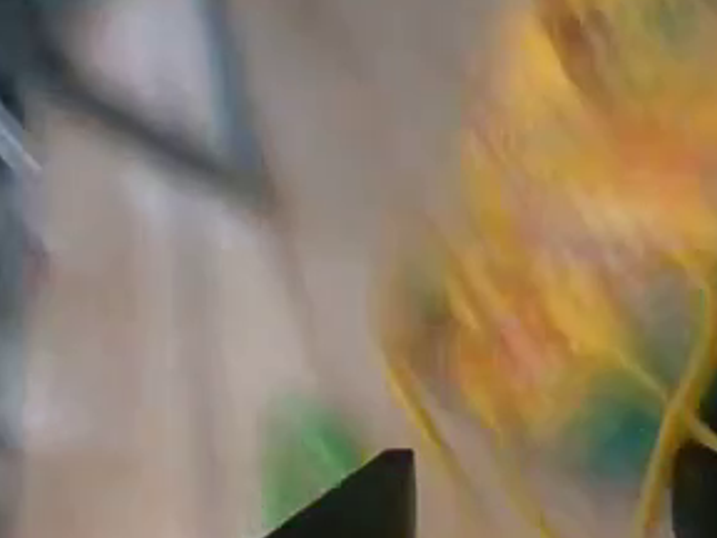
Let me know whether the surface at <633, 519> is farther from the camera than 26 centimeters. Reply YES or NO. NO
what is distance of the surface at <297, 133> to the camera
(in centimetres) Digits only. 29.0
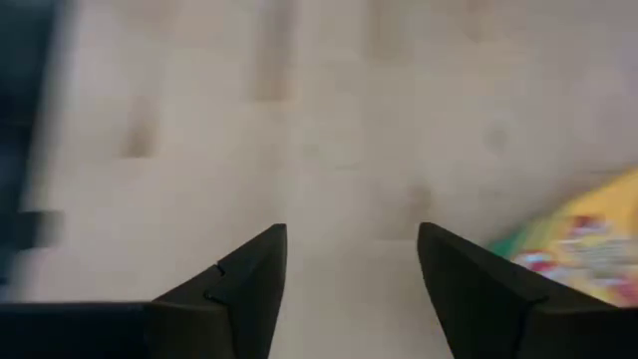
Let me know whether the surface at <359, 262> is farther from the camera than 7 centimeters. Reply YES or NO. YES
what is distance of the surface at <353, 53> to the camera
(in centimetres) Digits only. 17.3
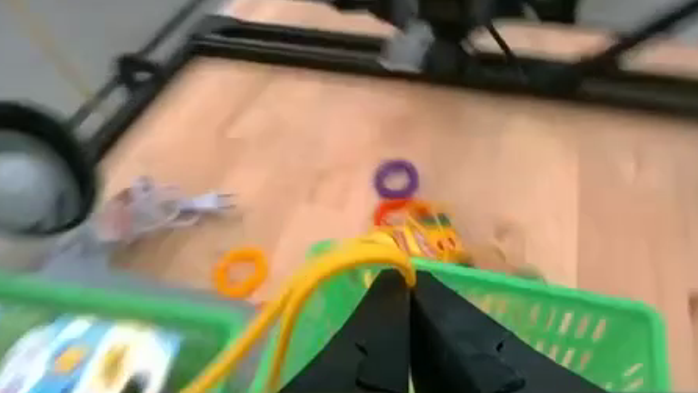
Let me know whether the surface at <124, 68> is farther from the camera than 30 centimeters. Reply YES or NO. YES
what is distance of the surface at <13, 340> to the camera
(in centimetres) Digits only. 21.4
